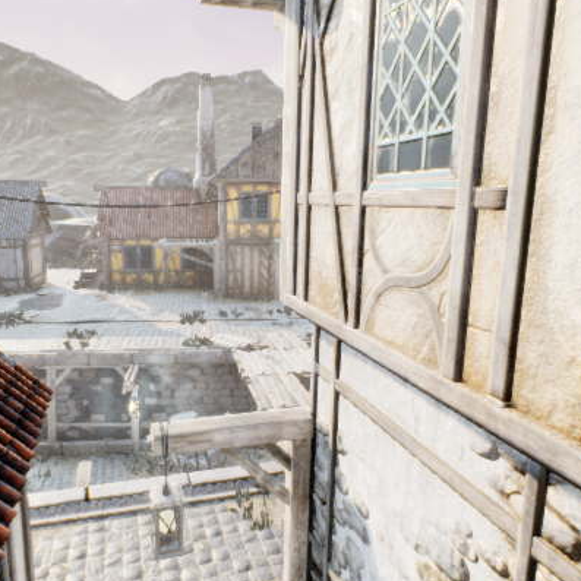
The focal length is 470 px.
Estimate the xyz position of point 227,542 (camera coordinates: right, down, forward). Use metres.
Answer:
(-0.98, 3.76, 6.98)

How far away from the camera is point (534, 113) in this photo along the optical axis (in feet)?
6.44

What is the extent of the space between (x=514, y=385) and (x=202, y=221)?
25350 millimetres

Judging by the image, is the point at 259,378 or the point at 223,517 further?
the point at 259,378

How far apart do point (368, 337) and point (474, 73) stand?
5.36 feet

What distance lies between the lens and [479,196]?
2.26 metres

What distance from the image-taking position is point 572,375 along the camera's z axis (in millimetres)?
1922

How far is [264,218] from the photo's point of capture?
2361cm

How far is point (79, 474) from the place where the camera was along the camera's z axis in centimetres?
877

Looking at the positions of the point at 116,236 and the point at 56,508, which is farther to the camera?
the point at 116,236

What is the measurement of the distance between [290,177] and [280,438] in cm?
242

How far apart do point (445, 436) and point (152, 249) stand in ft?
80.9

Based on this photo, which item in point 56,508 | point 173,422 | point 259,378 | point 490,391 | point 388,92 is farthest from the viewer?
point 259,378

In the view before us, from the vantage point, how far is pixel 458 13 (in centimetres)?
236

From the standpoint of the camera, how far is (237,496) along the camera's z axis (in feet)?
26.0

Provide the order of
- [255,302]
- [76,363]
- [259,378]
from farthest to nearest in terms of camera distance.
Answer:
[255,302], [76,363], [259,378]

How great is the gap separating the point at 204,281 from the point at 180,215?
4103mm

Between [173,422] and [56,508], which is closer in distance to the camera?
[173,422]

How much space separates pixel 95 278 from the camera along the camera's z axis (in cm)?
2606

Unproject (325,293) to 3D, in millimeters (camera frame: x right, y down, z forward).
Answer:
(257, 22, 3871)

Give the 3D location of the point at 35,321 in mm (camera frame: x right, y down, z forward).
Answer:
(-10608, 1283, 18174)

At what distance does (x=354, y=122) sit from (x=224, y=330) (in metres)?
15.5

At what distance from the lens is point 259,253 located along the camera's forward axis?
23896 millimetres
